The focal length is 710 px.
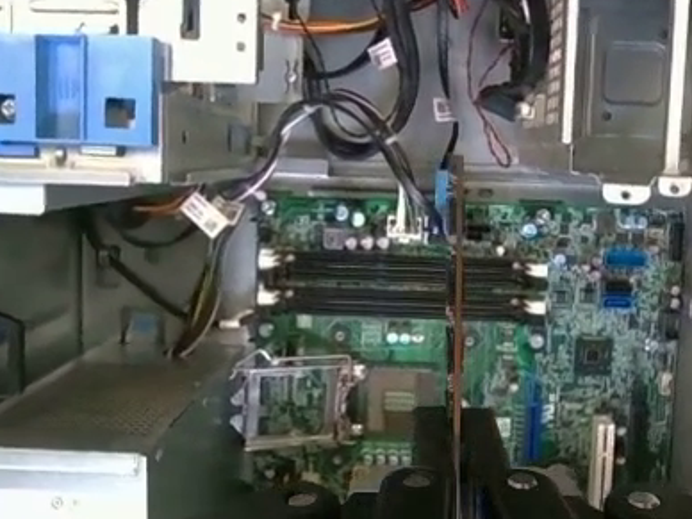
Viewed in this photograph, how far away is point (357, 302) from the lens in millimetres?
404

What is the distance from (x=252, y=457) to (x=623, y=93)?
0.306 m

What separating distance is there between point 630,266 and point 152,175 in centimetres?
26.7

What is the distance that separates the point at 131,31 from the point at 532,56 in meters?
0.166

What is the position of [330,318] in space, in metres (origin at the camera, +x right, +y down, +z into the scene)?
(-0.008, 0.034, 0.414)

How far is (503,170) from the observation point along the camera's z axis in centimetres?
40.1

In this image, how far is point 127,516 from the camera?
288 millimetres

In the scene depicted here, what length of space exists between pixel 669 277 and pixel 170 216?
291 mm

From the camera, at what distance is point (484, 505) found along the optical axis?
0.119 metres

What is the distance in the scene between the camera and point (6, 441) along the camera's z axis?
295mm

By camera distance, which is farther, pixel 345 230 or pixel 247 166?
pixel 345 230

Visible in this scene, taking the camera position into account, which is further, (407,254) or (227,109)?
(407,254)

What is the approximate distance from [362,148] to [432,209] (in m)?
0.070

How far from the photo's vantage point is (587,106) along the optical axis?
1.294 ft

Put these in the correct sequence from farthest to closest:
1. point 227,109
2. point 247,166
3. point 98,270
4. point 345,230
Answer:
point 98,270
point 345,230
point 247,166
point 227,109

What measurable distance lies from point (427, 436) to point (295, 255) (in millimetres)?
267

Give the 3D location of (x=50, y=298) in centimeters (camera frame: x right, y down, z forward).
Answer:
(-16.1, 2.1, 40.1)

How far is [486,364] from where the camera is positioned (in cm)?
40.9

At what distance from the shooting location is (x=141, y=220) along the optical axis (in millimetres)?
427

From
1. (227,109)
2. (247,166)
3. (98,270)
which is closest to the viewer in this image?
(227,109)

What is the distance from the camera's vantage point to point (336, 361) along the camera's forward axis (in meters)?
0.414

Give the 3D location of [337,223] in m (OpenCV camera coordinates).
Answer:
(-0.004, -0.021, 0.404)

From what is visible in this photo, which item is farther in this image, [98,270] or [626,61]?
[98,270]
